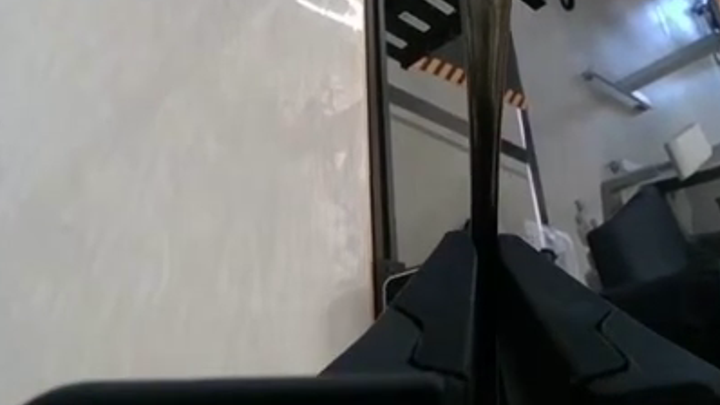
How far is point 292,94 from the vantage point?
391 mm

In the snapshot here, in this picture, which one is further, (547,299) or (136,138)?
(136,138)

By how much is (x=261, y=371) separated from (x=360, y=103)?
8.26 inches

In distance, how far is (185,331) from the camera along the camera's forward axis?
295mm

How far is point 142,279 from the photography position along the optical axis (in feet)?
0.947

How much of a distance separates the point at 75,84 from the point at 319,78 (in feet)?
0.537

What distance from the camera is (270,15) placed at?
40.0 centimetres

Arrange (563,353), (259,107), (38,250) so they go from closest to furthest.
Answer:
1. (563,353)
2. (38,250)
3. (259,107)

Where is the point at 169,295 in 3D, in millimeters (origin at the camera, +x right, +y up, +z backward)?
(-90, -44, -294)

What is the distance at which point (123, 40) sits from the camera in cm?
32.1

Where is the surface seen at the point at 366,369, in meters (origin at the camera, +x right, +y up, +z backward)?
(0.001, -0.017, -0.062)

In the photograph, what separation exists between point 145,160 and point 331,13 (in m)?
0.206

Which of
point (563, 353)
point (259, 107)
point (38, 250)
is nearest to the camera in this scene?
point (563, 353)

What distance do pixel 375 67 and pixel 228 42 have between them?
0.136 meters

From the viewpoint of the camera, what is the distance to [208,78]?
13.78 inches

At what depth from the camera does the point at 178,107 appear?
330mm

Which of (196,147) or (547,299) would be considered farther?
(196,147)

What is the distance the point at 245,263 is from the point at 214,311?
3.2cm

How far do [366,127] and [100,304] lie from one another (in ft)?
0.730

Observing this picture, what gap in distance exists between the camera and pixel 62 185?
278 mm

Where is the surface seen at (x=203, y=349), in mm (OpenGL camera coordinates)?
(-74, -70, -297)

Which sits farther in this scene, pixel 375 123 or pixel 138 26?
pixel 375 123

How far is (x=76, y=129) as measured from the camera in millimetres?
290
